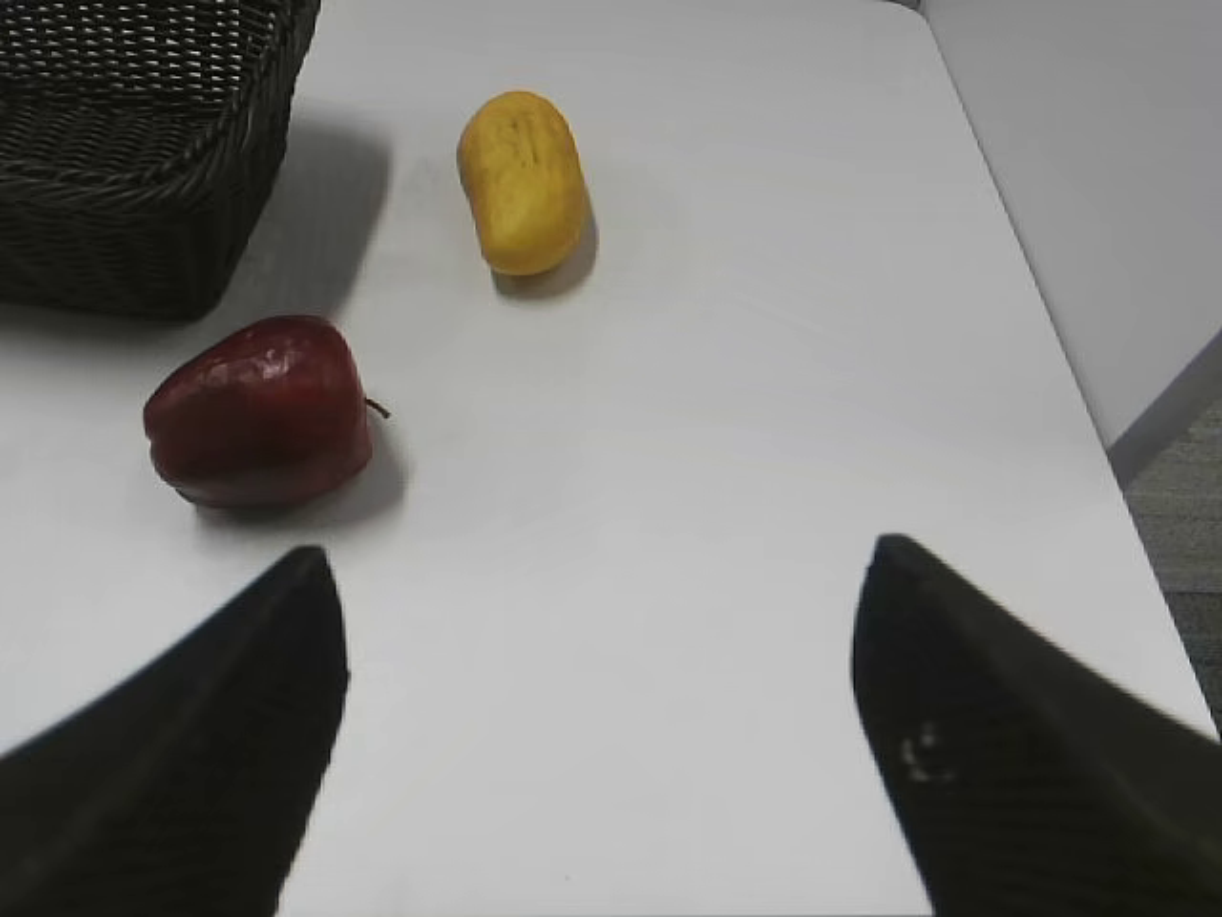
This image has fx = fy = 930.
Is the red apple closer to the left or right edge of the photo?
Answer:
left
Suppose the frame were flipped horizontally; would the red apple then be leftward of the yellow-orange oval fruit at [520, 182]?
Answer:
no
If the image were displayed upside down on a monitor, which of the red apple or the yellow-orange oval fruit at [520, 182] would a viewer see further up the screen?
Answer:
the red apple
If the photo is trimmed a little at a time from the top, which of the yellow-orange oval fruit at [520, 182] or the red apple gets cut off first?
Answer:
the yellow-orange oval fruit
